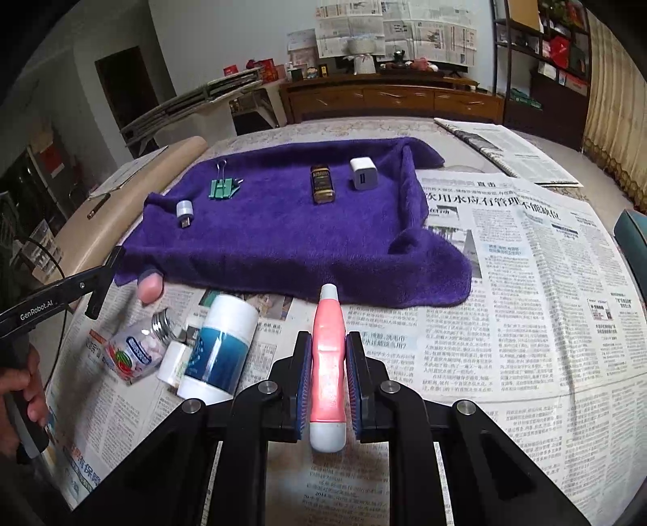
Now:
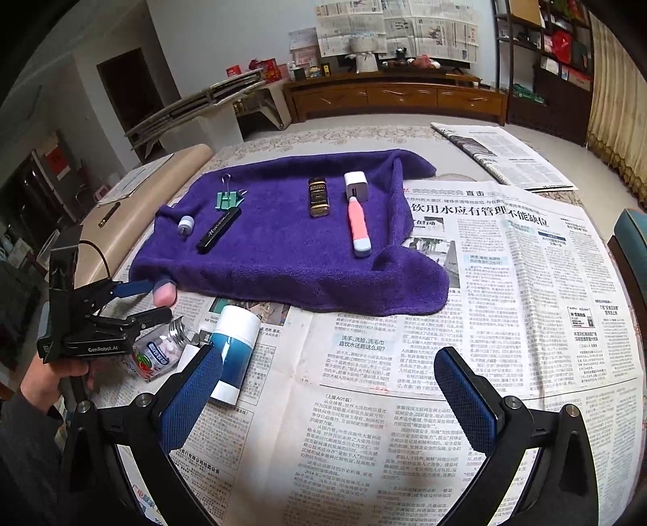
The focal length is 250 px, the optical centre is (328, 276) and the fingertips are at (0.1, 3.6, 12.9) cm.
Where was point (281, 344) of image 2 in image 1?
[282, 342]
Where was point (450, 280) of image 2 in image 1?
[472, 269]
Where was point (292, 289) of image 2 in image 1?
[296, 277]
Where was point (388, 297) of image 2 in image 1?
[409, 285]
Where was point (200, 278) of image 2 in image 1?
[190, 267]
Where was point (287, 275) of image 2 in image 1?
[290, 261]
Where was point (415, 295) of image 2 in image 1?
[437, 284]
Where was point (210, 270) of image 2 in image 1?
[201, 258]
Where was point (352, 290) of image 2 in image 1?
[368, 277]
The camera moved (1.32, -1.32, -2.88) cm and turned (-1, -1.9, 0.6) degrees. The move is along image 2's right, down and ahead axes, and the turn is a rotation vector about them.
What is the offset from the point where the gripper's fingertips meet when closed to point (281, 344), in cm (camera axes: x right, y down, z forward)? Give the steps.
In image 1: (282, 342)
Lens distortion: too large to triangulate
Estimated depth ≈ 19.9 cm
Right of the camera ≈ -3.9 cm
Down from the camera ≈ 5.7 cm
Offset = (right, down, depth) - fingertips = (-3.9, 5.7, 19.9) - (0.1, 3.6, 12.9) = (-4.0, 2.1, 7.0) cm
Between the fingers? no
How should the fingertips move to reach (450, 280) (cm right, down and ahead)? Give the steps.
In image 1: (472, 269)
Lens distortion: too large to triangulate
Estimated depth ≈ 20.5 cm
Right of the camera ≈ 10.9 cm
Down from the camera ≈ 0.3 cm
Offset = (right, down, depth) - fingertips = (10.9, 0.3, 20.5) - (0.1, 3.6, 12.9) = (10.8, -3.3, 7.6) cm
Between the fingers? no
